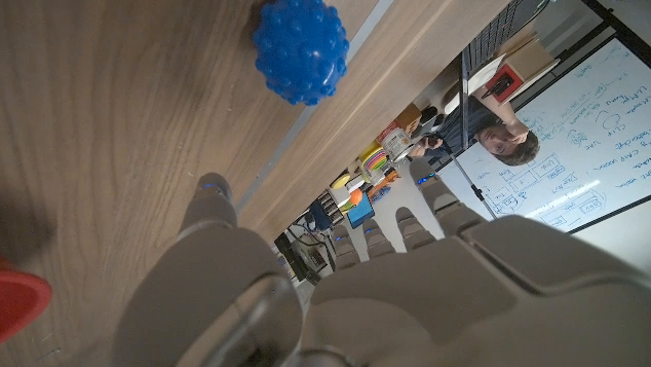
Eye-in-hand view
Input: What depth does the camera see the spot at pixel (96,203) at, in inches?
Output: 7.5 in
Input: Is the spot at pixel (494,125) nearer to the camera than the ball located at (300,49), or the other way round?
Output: The ball located at (300,49)
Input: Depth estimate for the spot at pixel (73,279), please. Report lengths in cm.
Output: 25.2 cm
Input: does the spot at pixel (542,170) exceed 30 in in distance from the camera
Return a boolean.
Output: True
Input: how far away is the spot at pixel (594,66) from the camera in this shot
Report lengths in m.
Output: 1.329 m
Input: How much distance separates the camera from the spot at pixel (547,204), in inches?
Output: 58.7 in
